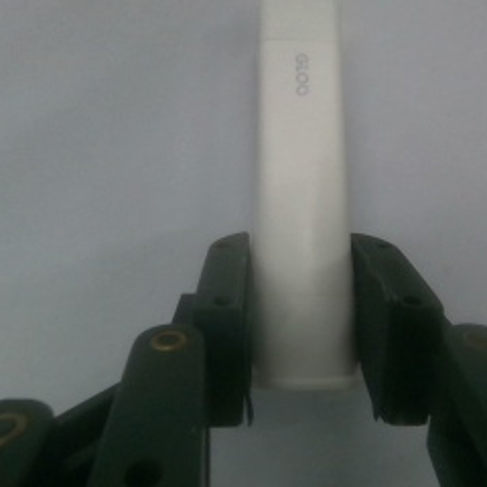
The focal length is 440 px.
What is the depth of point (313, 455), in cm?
11.1
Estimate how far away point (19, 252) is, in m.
0.12
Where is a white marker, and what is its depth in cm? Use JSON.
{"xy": [301, 248], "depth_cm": 8.8}
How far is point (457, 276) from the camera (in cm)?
11.8
